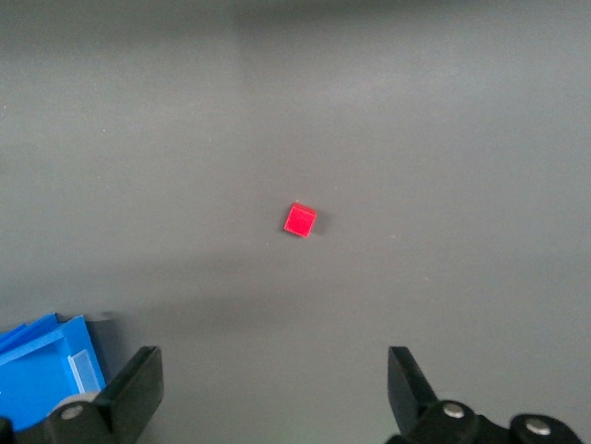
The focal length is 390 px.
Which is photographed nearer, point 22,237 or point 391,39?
point 391,39

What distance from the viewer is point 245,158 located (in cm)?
56.4

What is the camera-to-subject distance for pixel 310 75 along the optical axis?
1.764 feet

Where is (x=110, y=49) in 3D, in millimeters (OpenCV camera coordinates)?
(-260, -242, 535)

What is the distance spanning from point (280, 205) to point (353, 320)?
0.22 m

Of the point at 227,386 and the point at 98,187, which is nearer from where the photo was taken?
the point at 98,187

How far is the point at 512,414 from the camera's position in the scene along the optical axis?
639 millimetres

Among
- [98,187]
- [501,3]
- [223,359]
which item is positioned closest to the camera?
[501,3]

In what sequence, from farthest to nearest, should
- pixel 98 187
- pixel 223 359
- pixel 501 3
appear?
pixel 223 359 → pixel 98 187 → pixel 501 3

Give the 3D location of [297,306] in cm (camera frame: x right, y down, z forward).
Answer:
(0.3, 13.4, 60.8)

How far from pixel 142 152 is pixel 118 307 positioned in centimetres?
25.4

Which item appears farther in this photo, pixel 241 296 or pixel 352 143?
pixel 241 296

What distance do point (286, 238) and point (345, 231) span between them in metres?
0.09

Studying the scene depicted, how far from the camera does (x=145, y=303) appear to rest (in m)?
0.61

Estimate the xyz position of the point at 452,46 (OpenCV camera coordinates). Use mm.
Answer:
(215, -240, 526)

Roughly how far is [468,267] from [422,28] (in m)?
0.35

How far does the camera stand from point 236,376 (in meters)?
0.64

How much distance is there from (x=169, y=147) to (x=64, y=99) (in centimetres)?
16.5

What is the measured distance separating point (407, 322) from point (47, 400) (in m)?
0.61

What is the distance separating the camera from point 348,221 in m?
0.58

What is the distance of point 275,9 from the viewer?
52.1cm

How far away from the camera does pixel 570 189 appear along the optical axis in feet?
1.84

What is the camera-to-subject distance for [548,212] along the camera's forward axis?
56.9 cm
